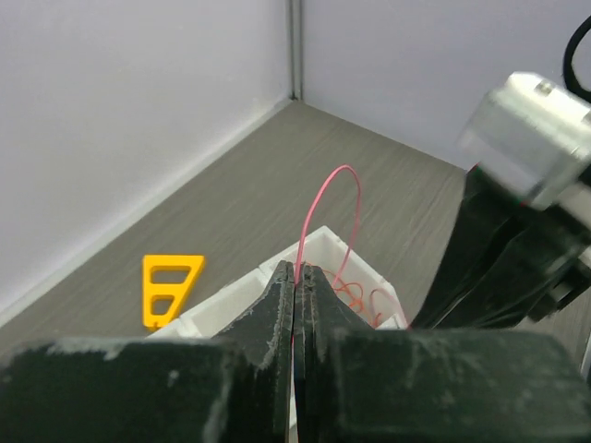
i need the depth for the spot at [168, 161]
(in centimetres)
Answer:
76.2 centimetres
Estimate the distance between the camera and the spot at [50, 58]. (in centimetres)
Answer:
52.5 centimetres
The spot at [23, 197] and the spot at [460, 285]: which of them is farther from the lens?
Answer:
the spot at [23, 197]
